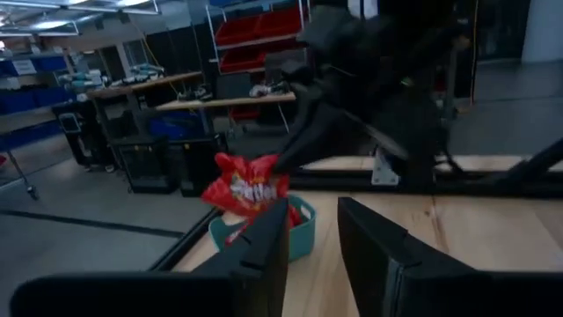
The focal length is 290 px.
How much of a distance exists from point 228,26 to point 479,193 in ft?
11.921

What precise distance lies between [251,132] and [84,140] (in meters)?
2.075

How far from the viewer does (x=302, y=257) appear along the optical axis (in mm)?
425

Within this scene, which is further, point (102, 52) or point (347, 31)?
point (102, 52)

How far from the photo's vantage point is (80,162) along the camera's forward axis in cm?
367.7

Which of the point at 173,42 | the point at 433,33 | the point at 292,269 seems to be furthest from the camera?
the point at 173,42

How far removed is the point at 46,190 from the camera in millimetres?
3298

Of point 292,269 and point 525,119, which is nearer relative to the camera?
point 292,269

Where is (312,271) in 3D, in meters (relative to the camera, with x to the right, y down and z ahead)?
(0.041, 0.154, 0.395)

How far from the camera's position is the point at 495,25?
4374 mm

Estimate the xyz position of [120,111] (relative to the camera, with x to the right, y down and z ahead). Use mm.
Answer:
(-2000, -611, 3483)

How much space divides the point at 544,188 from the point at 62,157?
5.477m

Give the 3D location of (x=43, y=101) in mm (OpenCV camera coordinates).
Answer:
(-3637, -899, 4272)

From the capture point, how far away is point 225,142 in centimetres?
257.4

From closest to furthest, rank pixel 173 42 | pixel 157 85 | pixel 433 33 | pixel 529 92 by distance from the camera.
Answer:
pixel 433 33
pixel 157 85
pixel 529 92
pixel 173 42

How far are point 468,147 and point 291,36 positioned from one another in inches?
86.41

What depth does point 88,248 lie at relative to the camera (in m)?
2.048

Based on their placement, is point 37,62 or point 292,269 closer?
point 292,269

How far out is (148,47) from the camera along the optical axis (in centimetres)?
455.2

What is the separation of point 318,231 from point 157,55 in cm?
490.6

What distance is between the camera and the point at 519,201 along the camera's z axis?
1.539 feet

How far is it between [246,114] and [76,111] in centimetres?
205.5

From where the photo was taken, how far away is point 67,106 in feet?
11.142
